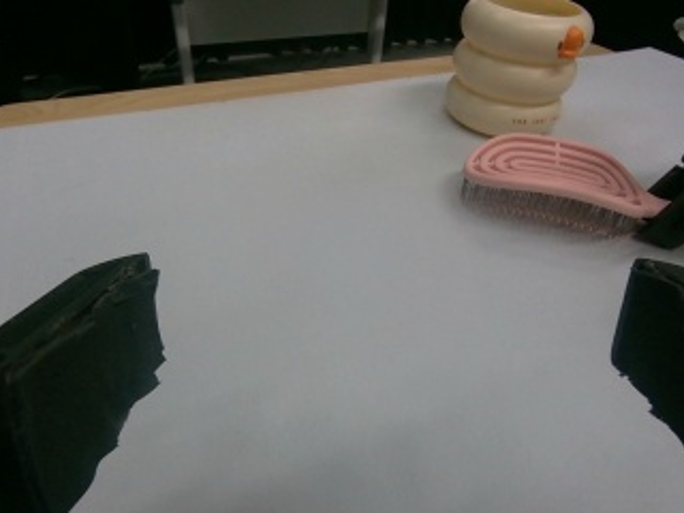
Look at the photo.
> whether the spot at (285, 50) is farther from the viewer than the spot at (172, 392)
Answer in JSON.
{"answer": true}
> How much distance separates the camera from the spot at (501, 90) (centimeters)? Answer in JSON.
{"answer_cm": 37.1}
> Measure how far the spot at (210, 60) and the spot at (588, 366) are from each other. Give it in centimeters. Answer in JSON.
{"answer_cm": 215.5}
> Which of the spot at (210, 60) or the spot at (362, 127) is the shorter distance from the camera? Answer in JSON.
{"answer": "spot at (362, 127)"}
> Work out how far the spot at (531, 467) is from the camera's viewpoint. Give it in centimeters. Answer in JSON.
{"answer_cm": 18.9}
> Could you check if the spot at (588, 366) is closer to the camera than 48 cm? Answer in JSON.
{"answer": true}
